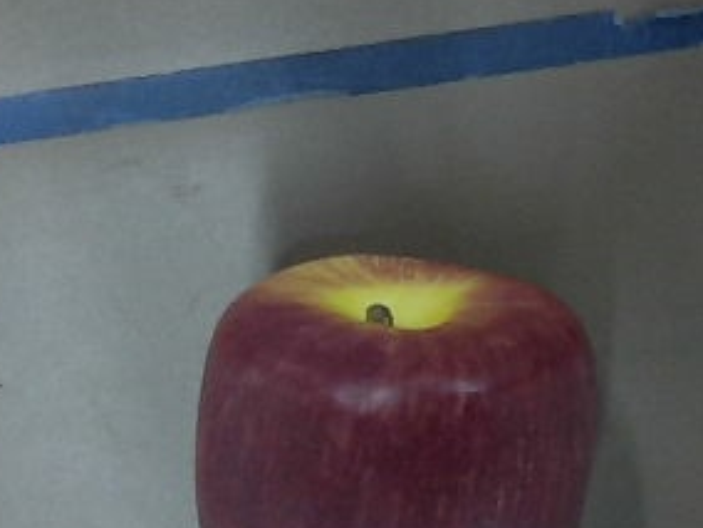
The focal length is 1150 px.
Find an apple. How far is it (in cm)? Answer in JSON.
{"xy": [394, 449], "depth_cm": 18.3}
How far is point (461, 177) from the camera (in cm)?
24.5
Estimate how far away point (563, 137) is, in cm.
24.2
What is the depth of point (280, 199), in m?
0.249
